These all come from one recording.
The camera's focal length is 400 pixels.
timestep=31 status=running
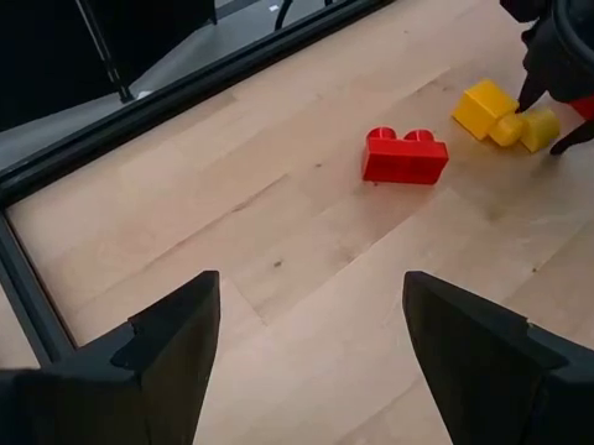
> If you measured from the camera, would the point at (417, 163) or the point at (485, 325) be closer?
the point at (485, 325)
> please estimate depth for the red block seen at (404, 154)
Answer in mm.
around 326 mm
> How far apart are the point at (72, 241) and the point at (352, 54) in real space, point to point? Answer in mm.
around 326 mm
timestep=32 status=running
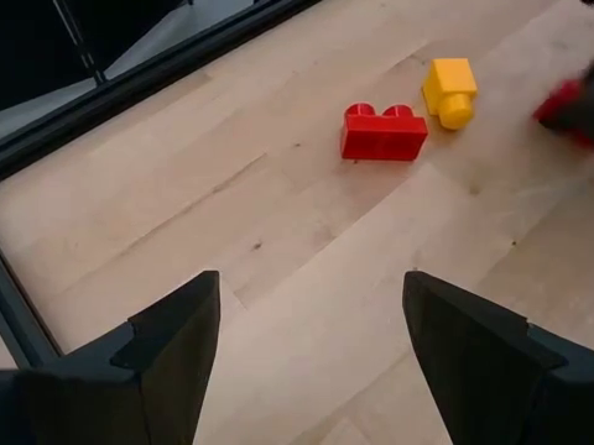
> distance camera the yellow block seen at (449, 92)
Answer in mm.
around 344 mm
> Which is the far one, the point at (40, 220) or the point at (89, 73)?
the point at (89, 73)
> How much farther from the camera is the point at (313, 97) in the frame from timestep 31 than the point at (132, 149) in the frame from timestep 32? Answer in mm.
60 mm
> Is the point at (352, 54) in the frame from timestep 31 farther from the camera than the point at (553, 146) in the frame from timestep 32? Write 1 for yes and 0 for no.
1
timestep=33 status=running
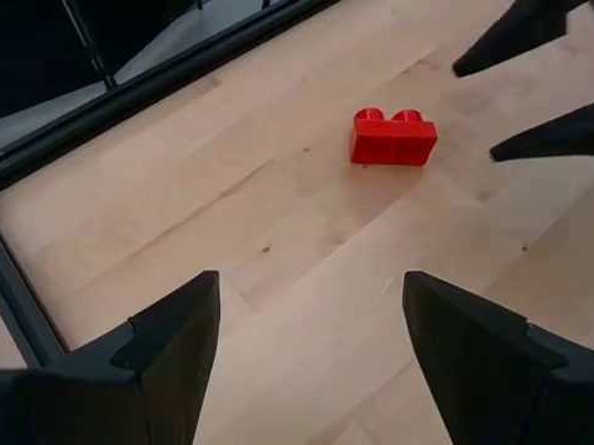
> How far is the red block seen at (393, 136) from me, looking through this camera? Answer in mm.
around 320 mm
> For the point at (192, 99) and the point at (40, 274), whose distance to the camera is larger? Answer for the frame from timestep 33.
the point at (192, 99)
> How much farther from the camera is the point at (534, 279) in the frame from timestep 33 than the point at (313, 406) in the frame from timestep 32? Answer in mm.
49 mm
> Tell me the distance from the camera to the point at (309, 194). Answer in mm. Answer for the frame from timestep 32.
around 328 mm
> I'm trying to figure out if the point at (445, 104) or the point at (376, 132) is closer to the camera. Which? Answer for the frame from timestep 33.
the point at (376, 132)
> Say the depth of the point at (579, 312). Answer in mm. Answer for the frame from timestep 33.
around 300 mm
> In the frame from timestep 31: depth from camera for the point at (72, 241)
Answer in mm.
around 312 mm
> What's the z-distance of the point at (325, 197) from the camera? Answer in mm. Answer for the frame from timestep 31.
around 343 mm
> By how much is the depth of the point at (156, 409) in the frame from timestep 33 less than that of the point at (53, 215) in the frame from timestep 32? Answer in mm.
243 mm
